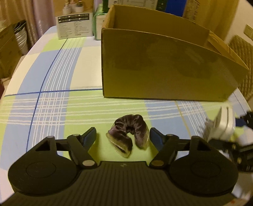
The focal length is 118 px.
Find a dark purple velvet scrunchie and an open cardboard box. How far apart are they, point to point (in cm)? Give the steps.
Dark purple velvet scrunchie: at (136, 124), depth: about 15.7 cm
Open cardboard box: at (157, 68), depth: about 16.3 cm
Difference across the image: about 8.6 cm
Depth difference = 16.3 - 15.7 = 0.6 cm
Distance = sqrt(difference across the image^2 + depth difference^2) = sqrt(8.6^2 + 0.6^2) = 8.6 cm
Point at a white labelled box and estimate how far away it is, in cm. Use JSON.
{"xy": [74, 25], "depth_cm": 31.9}
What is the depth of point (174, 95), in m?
0.217
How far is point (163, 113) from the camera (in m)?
0.213
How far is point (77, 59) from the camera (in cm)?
28.1
